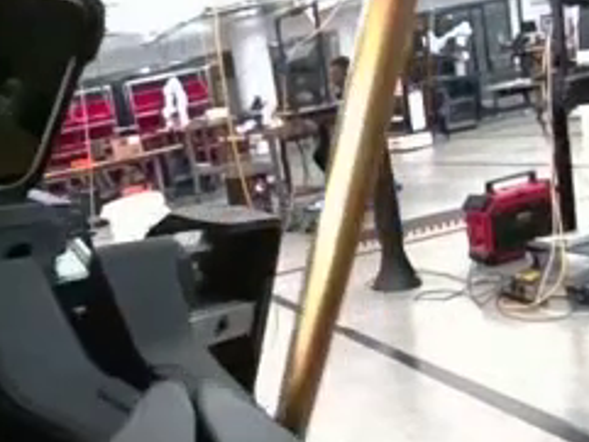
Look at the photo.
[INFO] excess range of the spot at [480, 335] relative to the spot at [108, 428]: 12 ft
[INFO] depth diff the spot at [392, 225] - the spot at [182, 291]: 15 ft
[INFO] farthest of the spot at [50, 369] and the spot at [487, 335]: the spot at [487, 335]
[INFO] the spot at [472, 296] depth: 14 ft
